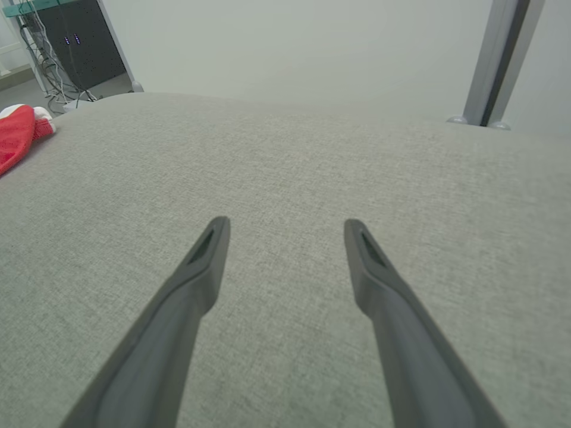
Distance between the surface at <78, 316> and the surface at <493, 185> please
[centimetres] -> The surface at <78, 316> and the surface at <493, 185> are 27 cm apart.
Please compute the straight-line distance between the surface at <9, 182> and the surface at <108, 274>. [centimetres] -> The straight-line distance between the surface at <9, 182> and the surface at <108, 274> is 21 cm.
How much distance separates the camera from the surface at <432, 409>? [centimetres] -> The camera's distance to the surface at <432, 409> comes out to 6 cm.
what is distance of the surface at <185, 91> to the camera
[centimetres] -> The distance from the camera to the surface at <185, 91> is 88 cm.
